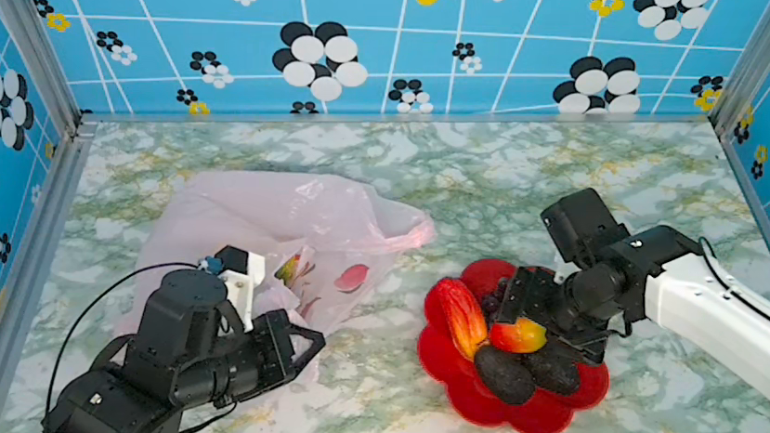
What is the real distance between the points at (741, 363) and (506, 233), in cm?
55.0
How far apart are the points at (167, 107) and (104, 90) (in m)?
0.113
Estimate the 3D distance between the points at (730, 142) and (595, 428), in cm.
65.6
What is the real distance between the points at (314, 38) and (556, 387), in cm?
65.9
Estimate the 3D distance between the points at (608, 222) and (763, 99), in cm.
65.6
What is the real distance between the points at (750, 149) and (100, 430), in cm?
115.1
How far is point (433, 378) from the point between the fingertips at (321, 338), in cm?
21.1
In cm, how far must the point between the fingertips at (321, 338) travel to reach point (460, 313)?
25.4
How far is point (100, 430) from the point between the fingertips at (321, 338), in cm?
27.5
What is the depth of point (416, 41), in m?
1.145
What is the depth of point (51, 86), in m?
1.196
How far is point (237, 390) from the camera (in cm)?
63.5
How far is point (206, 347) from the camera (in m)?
0.582
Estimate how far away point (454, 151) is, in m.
1.179
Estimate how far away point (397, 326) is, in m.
0.978
